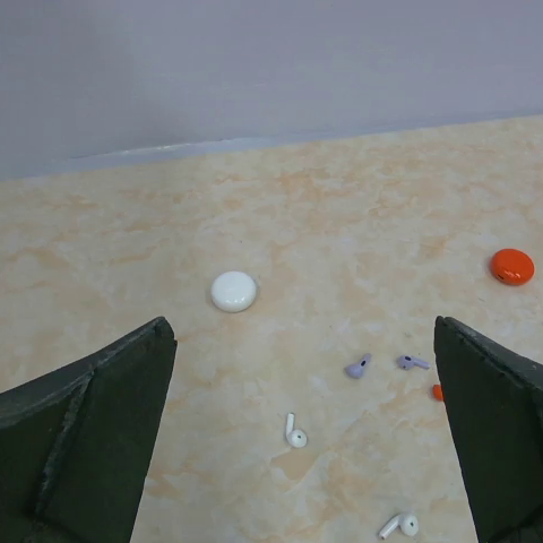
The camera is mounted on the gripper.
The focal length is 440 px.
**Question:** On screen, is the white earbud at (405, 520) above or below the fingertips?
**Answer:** The white earbud at (405, 520) appears below the fingertips in the camera image.

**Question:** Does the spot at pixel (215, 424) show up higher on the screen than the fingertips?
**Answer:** No.

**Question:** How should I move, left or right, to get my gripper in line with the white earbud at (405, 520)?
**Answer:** To grasp the white earbud at (405, 520), the jaws have to slide right.

